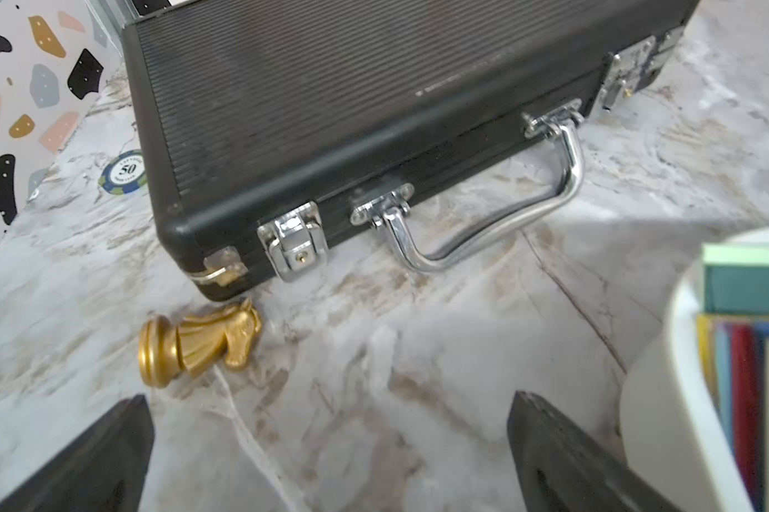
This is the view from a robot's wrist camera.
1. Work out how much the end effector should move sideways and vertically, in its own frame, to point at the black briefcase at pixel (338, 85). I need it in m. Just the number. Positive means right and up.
[0.004, 0.053]
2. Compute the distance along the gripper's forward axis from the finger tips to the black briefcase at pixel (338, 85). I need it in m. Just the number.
0.126
